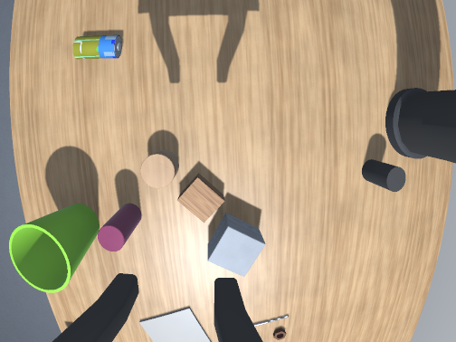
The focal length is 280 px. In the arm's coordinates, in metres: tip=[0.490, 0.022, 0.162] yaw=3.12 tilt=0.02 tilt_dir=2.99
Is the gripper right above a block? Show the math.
Block: pixel (201, 198)
Where the gripper would land: (195, 192)
Gap right in the picture: about 0.006 m
Gap up in the picture: about -0.007 m
Picture right, in the arm's axes = (cos(yaw), sin(yaw)) = (cos(3.12), sin(3.12)) = (-1.000, 0.022)
Picture up, in the arm's axes = (-sin(yaw), cos(yaw)) = (-0.022, -1.000)
Move = gap right * picture right + gap up * picture up = 0.006 * (-1.000, 0.022) + (-0.007) * (-0.022, -1.000) = (-0.006, 0.007) m
Target = tip + move = (0.490, 0.022) + (-0.006, 0.007) = (0.484, 0.029) m
Distance to move = sqrt((-0.006)^2 + 0.007^2) = 0.009 m
Lined up (within 0.02 m)? 0.009 < 0.02, so yes
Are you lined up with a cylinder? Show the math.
Cylinder: pixel (159, 168)
Where the gripper would land: (195, 192)
Gap right in the picture: about -0.034 m
Gap up in the picture: about 0.027 m
Picture right, in the arm's axes = (cos(yaw), sin(yaw)) = (cos(3.12), sin(3.12)) = (-1.000, 0.022)
Picture up, in the arm's axes = (-sin(yaw), cos(yaw)) = (-0.022, -1.000)
Move = gap right * picture right + gap up * picture up = -0.034 * (-1.000, 0.022) + 0.027 * (-0.022, -1.000) = (0.033, -0.028) m
Target = tip + move = (0.490, 0.022) + (0.033, -0.028) = (0.523, -0.006) m
Distance to move = sqrt(0.033^2 + (-0.028)^2) = 0.043 m
Lined up (within 0.02 m)? 0.043 >= 0.02, so no
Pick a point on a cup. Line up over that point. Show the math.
Cup: pixel (45, 253)
Where the gripper would land: (195, 192)
Gap right in the picture: about -0.167 m
Gap up in the picture: about -0.065 m
Picture right, in the arm's axes = (cos(yaw), sin(yaw)) = (cos(3.12), sin(3.12)) = (-1.000, 0.022)
Picture up, in the arm's axes = (-sin(yaw), cos(yaw)) = (-0.022, -1.000)
Move = gap right * picture right + gap up * picture up = -0.167 * (-1.000, 0.022) + (-0.065) * (-0.022, -1.000) = (0.168, 0.061) m
Target = tip + move = (0.490, 0.022) + (0.168, 0.061) = (0.658, 0.083) m
Distance to move = sqrt(0.168^2 + 0.061^2) = 0.179 m
Lined up already (within 0.02 m)? 0.179 >= 0.02, so no
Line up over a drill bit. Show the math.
Drill bit: pixel (270, 320)
Where the gripper would land: (195, 192)
Gap right in the picture: about 0.097 m
Gap up in the picture: about -0.190 m
Picture right, in the arm's axes = (cos(yaw), sin(yaw)) = (cos(3.12), sin(3.12)) = (-1.000, 0.022)
Picture up, in the arm's axes = (-sin(yaw), cos(yaw)) = (-0.022, -1.000)
Move = gap right * picture right + gap up * picture up = 0.097 * (-1.000, 0.022) + (-0.190) * (-0.022, -1.000) = (-0.093, 0.192) m
Target = tip + move = (0.490, 0.022) + (-0.093, 0.192) = (0.397, 0.214) m
Distance to move = sqrt((-0.093)^2 + 0.192^2) = 0.213 m
Lined up already (within 0.02 m)? 0.213 >= 0.02, so no
